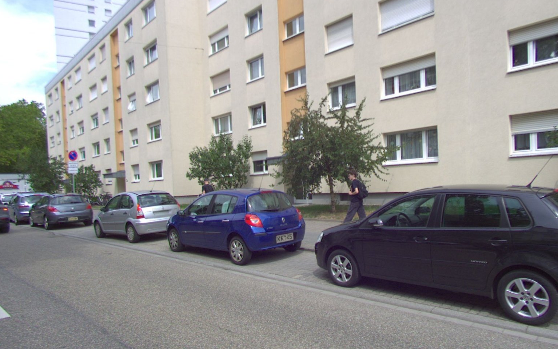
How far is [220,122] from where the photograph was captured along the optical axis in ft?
84.4

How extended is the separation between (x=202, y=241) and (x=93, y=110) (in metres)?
34.4

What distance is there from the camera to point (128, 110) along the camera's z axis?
30375 millimetres

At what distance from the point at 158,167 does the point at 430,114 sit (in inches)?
814

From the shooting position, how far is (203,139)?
87.3ft

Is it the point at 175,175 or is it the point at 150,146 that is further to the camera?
the point at 150,146

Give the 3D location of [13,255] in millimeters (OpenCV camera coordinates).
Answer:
(-6677, 1992, 9476)

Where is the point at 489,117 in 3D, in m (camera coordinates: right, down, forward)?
(7.33, -1.95, 12.30)

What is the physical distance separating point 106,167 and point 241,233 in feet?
104

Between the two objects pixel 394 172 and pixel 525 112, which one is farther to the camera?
pixel 394 172

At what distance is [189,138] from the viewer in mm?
25876

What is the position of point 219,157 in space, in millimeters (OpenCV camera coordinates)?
(-3413, -963, 21381)

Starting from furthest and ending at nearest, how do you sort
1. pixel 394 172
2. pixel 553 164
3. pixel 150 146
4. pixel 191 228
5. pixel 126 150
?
1. pixel 126 150
2. pixel 150 146
3. pixel 394 172
4. pixel 553 164
5. pixel 191 228

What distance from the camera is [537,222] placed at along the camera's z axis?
365 cm

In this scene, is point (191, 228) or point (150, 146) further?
point (150, 146)

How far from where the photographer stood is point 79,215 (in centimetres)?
1632

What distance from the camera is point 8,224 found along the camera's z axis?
14175mm

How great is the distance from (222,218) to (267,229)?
43.4 inches

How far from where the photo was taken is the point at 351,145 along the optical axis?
12.7 m

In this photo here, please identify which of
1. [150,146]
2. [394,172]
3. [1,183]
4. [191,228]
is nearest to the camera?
[191,228]

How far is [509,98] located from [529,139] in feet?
5.04

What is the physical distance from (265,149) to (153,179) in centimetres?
1082

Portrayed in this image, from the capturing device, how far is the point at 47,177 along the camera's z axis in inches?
1583
